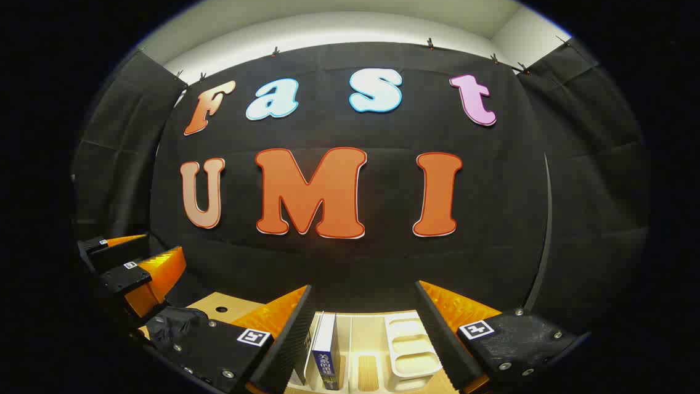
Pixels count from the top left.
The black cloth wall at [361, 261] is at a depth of 611 millimetres.
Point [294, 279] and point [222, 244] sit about 323 millimetres from each other.
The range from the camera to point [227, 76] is 610 millimetres.
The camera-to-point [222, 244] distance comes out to 625 millimetres.
